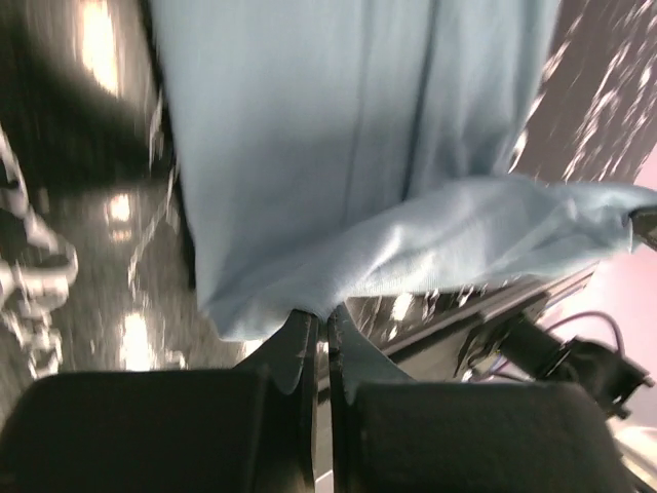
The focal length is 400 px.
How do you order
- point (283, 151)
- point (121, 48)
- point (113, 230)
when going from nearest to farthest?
1. point (121, 48)
2. point (113, 230)
3. point (283, 151)

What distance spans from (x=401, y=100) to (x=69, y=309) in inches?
7.27

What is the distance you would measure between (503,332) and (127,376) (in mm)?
552

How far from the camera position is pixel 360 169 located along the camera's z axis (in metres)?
0.217

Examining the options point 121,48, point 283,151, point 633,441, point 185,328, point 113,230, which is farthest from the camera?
point 633,441

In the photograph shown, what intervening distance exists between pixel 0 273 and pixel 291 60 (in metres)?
0.135

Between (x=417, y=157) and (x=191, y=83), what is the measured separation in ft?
0.451

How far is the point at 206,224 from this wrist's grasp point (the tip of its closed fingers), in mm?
68

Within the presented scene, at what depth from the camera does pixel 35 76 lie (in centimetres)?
12.0

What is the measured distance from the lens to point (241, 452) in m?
0.032

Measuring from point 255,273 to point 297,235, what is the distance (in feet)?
0.095

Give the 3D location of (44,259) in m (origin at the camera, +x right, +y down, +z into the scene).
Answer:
(-0.106, 0.003, 0.147)

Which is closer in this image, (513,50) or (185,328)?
(185,328)

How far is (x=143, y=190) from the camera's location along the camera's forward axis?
15.7 cm

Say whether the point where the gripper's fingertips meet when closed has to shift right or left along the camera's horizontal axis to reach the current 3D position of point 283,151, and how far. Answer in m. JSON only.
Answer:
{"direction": "left", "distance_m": 0.019}

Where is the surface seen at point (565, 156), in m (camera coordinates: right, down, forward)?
(0.231, -0.092, 0.390)

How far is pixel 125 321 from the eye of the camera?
0.598 feet

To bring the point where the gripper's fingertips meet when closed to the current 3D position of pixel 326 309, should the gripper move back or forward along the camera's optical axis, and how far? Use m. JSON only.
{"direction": "back", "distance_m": 0.025}

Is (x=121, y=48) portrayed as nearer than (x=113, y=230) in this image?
Yes

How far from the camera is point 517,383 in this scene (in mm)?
34

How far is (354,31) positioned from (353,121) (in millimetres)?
40

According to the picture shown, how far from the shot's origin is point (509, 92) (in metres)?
0.253

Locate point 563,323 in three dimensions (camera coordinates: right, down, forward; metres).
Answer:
(0.428, 0.133, 0.728)

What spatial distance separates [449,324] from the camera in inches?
16.73

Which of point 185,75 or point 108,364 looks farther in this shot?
point 108,364

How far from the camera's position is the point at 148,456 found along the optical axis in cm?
3.0

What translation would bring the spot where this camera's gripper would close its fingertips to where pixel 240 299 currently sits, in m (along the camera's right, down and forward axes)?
(-0.041, 0.004, 0.044)
